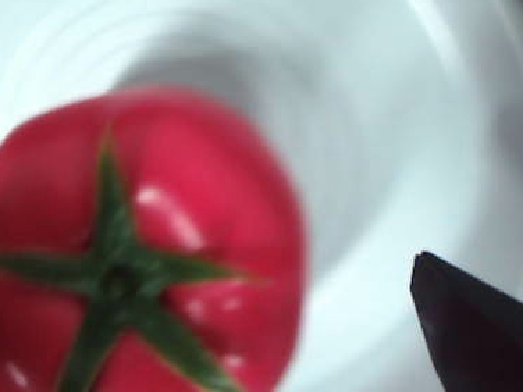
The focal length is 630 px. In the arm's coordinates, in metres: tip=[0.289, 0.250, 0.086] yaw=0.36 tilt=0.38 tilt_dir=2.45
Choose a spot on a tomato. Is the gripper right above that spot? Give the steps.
Tomato: pixel (128, 278)
Where the gripper would land: (185, 273)
Error right in the picture ≈ -0.005 m
Error up in the picture ≈ 0.006 m
Picture right, in the arm's axes = (cos(yaw), sin(yaw)) = (cos(0.36), sin(0.36)) = (0.936, 0.352)
Picture up, in the arm's axes = (-sin(yaw), cos(yaw)) = (-0.352, 0.936)
Move = error right × picture right + error up × picture up = -0.005 × (0.936, 0.352) + 0.006 × (-0.352, 0.936) = (-0.007, 0.004) m
Target = tip + move = (0.289, 0.250) + (-0.007, 0.004) = (0.282, 0.254) m
Length of the move = √((-0.007)² + 0.004²) = 0.008 m
Lined up (within 0.02 m)? 0.008 < 0.02, so yes
